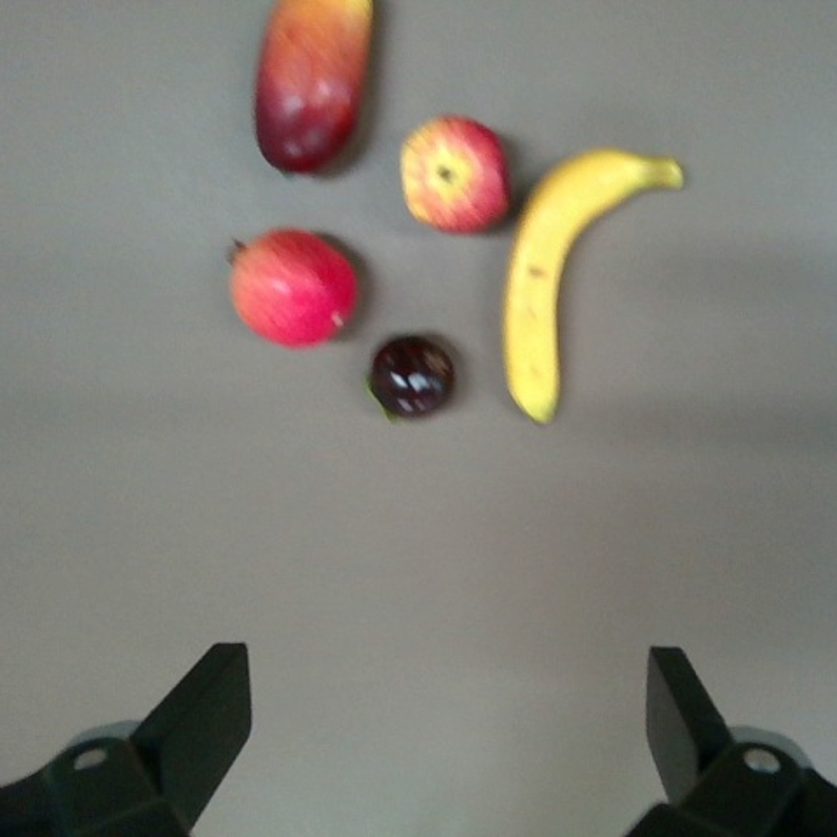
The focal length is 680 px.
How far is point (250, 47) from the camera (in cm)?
44.8
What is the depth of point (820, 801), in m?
0.101
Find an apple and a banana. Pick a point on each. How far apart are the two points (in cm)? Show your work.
Apple: at (452, 161), depth ≈ 39.8 cm
Banana: at (586, 183), depth ≈ 42.1 cm
Difference in the image plane ≈ 8.3 cm
Depth difference = 42.1 - 39.8 = 2.3 cm
Straight-line distance = √(difference in the image plane² + depth difference²) = √(8.3² + 2.3²) = 8.6 cm
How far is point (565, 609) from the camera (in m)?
0.546
